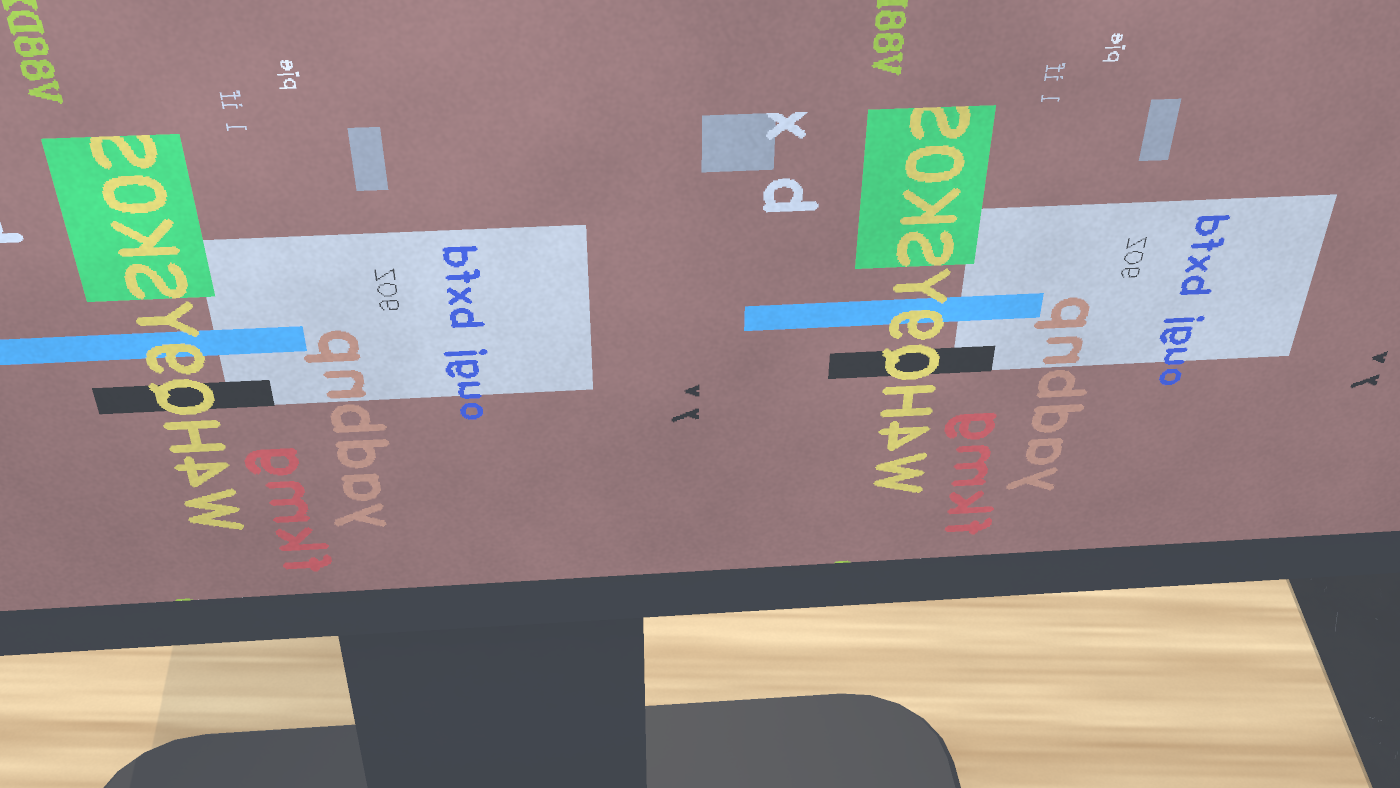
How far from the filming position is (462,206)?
8.55 inches

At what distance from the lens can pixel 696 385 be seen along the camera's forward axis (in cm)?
24.0

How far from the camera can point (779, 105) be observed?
0.21m

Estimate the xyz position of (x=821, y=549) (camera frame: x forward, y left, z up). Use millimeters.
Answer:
(264, -21, -26)

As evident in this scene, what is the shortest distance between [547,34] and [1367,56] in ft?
0.37

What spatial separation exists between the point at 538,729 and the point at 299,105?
0.14 m

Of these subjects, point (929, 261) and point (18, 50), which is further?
point (929, 261)

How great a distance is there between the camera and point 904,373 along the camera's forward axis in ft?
0.80

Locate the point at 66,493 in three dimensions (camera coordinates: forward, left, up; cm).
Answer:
(24.2, 9.8, -1.5)

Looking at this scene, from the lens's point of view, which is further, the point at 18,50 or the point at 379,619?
the point at 379,619

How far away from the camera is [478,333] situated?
23.1 centimetres

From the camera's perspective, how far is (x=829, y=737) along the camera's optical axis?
16.09 inches

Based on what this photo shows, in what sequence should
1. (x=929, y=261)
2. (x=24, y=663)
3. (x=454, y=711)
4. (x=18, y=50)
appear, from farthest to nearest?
1. (x=24, y=663)
2. (x=454, y=711)
3. (x=929, y=261)
4. (x=18, y=50)

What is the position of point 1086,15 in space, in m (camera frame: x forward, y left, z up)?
(0.208, -0.052, 0.050)

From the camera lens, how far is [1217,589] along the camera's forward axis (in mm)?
467

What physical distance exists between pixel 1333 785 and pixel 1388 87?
251mm

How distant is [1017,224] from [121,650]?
0.32 m

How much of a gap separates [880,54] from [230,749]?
280 mm

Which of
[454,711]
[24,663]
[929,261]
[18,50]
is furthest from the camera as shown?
[24,663]

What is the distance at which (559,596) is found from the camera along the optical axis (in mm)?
266

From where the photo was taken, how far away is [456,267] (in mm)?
223

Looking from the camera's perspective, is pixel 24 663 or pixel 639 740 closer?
pixel 639 740

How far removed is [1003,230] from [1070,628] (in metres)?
0.25
